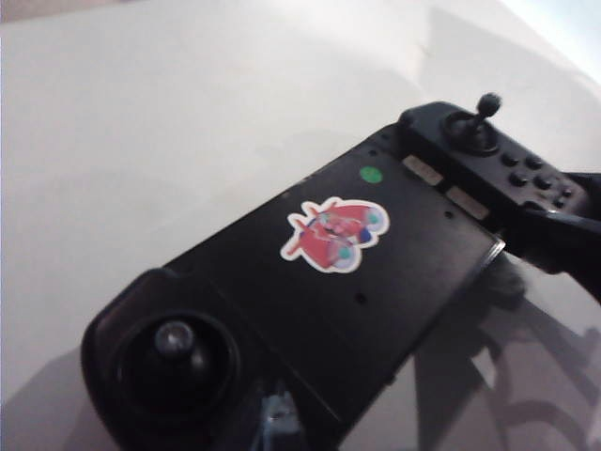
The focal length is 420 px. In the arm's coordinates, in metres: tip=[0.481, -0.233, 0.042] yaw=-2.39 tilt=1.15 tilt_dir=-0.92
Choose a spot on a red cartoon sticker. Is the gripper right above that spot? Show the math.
Red cartoon sticker: at (332, 232)
Where the gripper would land: (236, 445)
Error right in the image: about 0.025 m
Error up in the image: about 0.071 m
Image right, in the arm's axes = (cos(yaw), sin(yaw)) = (cos(-2.39), sin(-2.39)) = (-0.731, -0.683)
Image up, in the arm's axes = (-sin(yaw), cos(yaw)) = (0.683, -0.731)
Move = error right * image right + error up * image up = 0.025 * (-0.731, -0.683) + 0.071 * (0.683, -0.731) = (0.030, -0.069) m
Goal = tip + move = (0.481, -0.233) + (0.030, -0.069) = (0.511, -0.302) m
Length of the move = sqrt(0.030^2 + (-0.069)^2) = 0.075 m
Lined up (within 0.02 m)? 0.075 >= 0.02, so no
